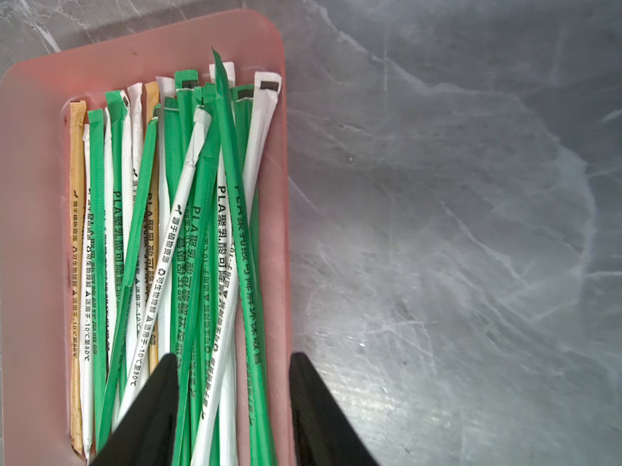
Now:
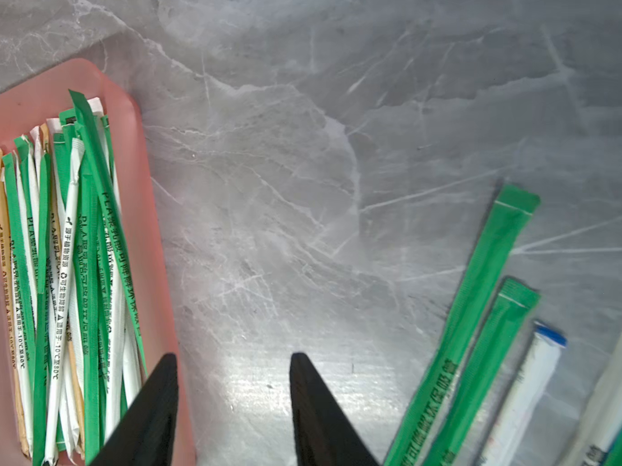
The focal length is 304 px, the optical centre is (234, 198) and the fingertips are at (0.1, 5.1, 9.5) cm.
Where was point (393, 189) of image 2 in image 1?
out of view
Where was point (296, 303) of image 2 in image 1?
[466, 365]
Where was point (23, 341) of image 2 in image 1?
[91, 331]
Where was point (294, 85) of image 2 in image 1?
[519, 96]
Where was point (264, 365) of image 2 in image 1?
[405, 427]
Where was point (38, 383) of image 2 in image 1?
[106, 383]
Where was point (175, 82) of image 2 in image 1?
[339, 61]
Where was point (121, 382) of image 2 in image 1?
[217, 408]
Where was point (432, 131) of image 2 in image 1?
out of view
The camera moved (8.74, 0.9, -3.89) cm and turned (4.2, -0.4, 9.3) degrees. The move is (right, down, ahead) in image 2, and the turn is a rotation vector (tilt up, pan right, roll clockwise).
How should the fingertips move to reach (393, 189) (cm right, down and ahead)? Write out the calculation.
Match in image 1: out of view, so can't triangulate
Depth by eye: about 16.1 cm
Right of the camera = (x - centre x) * depth / focal length = (393 - 234) * 16.1 / 304 = 8.4 cm
Down from the camera = (y - centre y) * depth / focal length = (189 - 198) * 16.1 / 304 = -0.5 cm
From the fingertips = (right, down, depth) - fingertips = (8.4, -0.5, 16.1) - (0.1, 5.1, 9.5) = (8.3, -5.6, 6.6) cm
Between the fingers? no
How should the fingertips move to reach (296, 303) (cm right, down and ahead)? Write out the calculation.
Match in image 1: (466, 365)
Lens distortion: small
Corrected for the turn = (466, 365) rotated by (-4.2, 0.4, -9.3) degrees = (506, 354)
Parallax in x = 506 - 296 = 210 px
Pixels from centre = 506 - 234 = 272 px
Depth = (focal length * move right - pixels from centre * move ahead) / parallax = (304 * 8.74 - 272 * (-3.89)) / 210 = (2656.96 - (-1058.08)) / 210 = 3715.04 / 210 = 17.7 cm
Right of the camera: about 3.6 cm
Down from the camera: about 5.7 cm
From the fingertips = (right, down, depth) - fingertips = (3.6, 5.7, 17.7) - (0.1, 5.1, 9.5) = (3.5, 0.6, 8.2) cm
Between the fingers? no
